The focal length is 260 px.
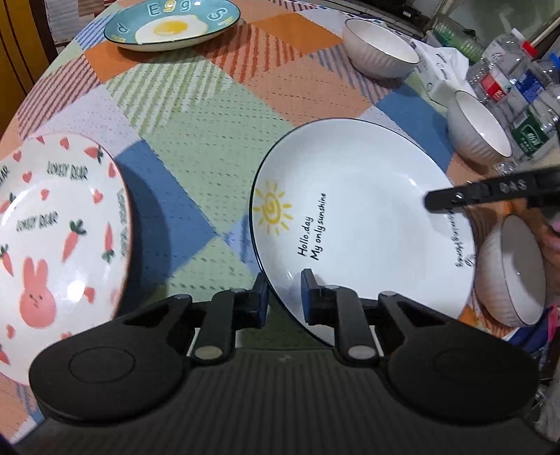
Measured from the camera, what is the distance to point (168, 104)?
0.227 metres

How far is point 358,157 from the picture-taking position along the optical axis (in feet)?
0.692

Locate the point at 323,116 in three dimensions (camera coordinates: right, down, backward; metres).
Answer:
(0.043, -0.108, -0.264)

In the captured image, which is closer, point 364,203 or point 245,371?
point 245,371

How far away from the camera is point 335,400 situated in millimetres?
44

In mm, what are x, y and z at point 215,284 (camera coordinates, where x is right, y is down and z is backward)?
(-47, 45, -171)

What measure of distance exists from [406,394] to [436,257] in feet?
0.586

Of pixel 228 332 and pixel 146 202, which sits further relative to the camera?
pixel 146 202

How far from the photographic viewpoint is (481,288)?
196 millimetres

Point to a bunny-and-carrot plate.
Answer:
[52,224]

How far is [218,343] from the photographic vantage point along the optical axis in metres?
0.066

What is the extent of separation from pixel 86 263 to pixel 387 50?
461 mm

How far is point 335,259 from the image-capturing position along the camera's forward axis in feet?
0.589

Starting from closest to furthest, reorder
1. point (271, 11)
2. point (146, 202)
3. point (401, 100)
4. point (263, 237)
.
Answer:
point (263, 237) → point (146, 202) → point (401, 100) → point (271, 11)

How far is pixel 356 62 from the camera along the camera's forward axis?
0.305 m

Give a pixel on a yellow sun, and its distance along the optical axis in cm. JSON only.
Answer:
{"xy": [271, 209], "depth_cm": 17.3}

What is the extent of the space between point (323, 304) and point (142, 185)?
0.166 metres

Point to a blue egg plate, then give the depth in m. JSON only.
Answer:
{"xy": [168, 25], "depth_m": 0.282}

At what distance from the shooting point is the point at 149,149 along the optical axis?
20.2 cm

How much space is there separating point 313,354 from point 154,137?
0.723ft
